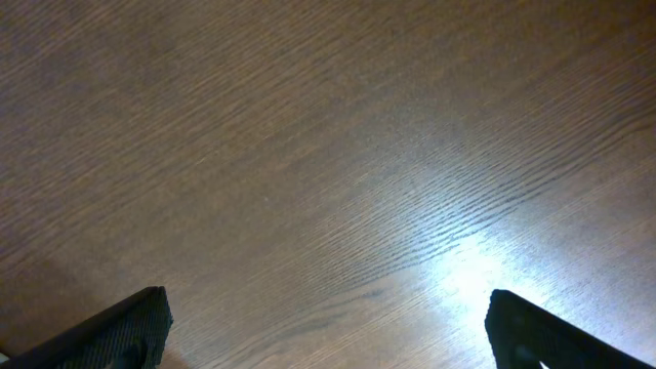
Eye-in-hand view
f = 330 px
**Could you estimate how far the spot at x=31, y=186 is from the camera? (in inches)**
8.9 in

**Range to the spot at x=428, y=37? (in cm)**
23.8 cm

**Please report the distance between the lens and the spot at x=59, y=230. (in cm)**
23.5 cm

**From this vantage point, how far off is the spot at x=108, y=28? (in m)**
0.210 m

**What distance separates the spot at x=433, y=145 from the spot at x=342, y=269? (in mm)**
122 mm

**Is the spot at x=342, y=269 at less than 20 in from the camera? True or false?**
true

